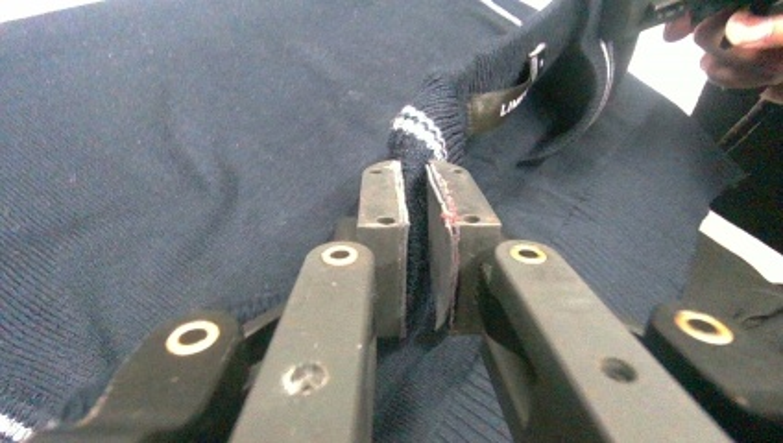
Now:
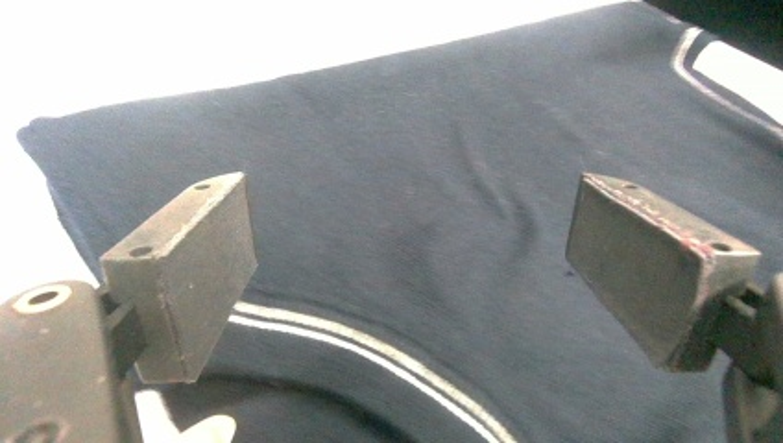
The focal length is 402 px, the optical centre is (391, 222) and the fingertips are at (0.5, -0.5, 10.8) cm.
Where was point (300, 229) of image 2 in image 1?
out of view
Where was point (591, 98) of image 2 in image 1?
[365, 32]
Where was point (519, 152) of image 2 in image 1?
[248, 106]
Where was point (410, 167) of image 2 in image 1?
[80, 146]
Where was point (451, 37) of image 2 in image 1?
out of view
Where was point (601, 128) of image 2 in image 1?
[365, 64]
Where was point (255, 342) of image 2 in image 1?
out of view
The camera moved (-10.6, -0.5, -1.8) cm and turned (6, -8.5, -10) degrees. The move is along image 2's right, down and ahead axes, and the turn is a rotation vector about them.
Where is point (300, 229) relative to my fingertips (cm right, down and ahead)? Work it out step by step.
Same point in image 1: out of view, so can't triangulate
Depth by eye ~ 16.2 cm
Right of the camera = (x - centre x) * depth / focal length = (300 - 391) * 16.2 / 402 = -3.7 cm
Down from the camera = (y - centre y) * depth / focal length = (229 - 222) * 16.2 / 402 = 0.3 cm
Offset = (right, down, depth) - fingertips = (-3.7, 0.3, 16.2) - (0.5, -0.5, 10.8) = (-4.2, 0.8, 5.4) cm
Between the fingers? no
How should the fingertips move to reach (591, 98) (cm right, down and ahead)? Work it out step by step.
Same point in image 1: (365, 32)
Lens distortion: small
Corrected for the turn = (365, 32) rotated by (-6, 8.5, 10) degrees = (453, 84)
Shift in x = 453 - 591 = -138 px
Pixels from centre = 453 - 391 = 62 px
Depth = (focal length * move right - pixels from centre * move ahead) / shift = (402 * (-10.6) - 62 * (-1.8)) / (-138) = (-4261.2 - (-111.6)) / (-138) = -4149.6 / (-138) = 30.1 cm
Right of the camera = (x - centre x) * depth / focal length = (591 - 391) * 30.1 / 402 = 15.0 cm
Down from the camera = (y - centre y) * depth / focal length = (98 - 222) * 30.1 / 402 = -9.3 cm
Offset = (right, down, depth) - fingertips = (15.0, -9.3, 30.1) - (0.5, -0.5, 10.8) = (14.5, -8.8, 19.3) cm
Between the fingers? no
